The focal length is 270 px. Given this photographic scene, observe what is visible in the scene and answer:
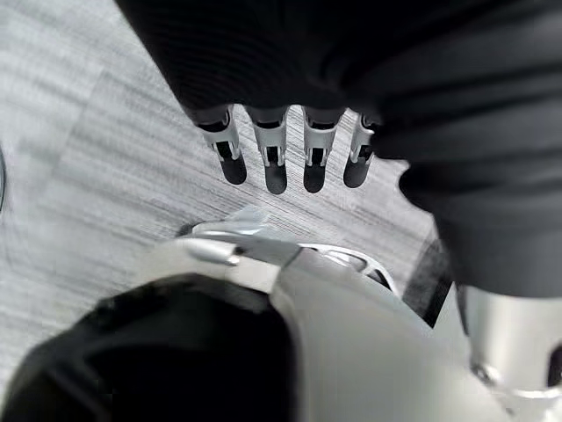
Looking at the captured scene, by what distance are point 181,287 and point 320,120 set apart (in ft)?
0.351

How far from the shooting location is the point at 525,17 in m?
0.040

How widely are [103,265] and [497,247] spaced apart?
0.581m

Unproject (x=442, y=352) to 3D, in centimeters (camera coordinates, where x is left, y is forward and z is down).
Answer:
(-5.5, 9.8, 4.5)

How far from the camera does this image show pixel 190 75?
0.259 ft

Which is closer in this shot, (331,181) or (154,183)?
(154,183)

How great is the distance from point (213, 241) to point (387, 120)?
138mm

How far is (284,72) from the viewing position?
72 millimetres

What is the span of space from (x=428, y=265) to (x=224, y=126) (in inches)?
27.33

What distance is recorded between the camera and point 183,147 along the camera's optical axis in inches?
20.38

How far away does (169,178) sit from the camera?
0.516m

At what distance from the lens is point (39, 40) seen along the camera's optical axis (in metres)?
0.452

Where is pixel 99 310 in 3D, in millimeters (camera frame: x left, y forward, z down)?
(93, 137, 42)

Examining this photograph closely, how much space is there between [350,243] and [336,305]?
0.518 meters

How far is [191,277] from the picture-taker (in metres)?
0.149

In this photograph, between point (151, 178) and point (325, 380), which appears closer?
point (325, 380)

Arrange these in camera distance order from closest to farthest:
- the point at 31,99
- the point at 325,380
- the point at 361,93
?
the point at 361,93 → the point at 325,380 → the point at 31,99

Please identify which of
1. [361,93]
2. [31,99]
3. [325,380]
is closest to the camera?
[361,93]

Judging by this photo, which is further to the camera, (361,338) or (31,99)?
(31,99)

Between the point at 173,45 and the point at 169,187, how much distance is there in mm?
488

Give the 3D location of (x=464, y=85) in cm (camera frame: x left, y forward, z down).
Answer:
(-3.1, 4.8, -2.5)

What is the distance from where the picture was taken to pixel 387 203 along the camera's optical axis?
2.121 ft

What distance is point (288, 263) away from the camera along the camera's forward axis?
0.485 ft
